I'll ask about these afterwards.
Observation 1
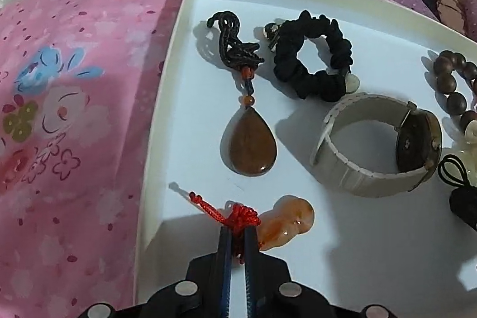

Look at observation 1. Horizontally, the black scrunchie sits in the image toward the right.
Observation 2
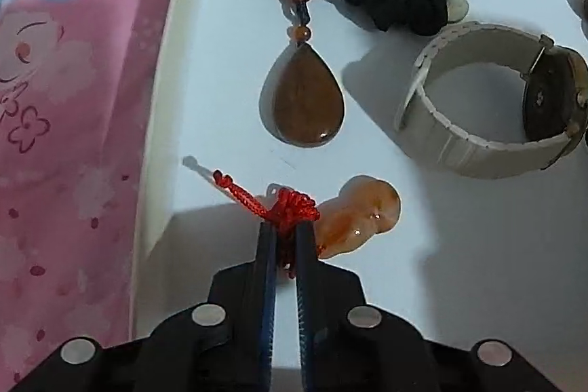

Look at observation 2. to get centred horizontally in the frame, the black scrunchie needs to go left.
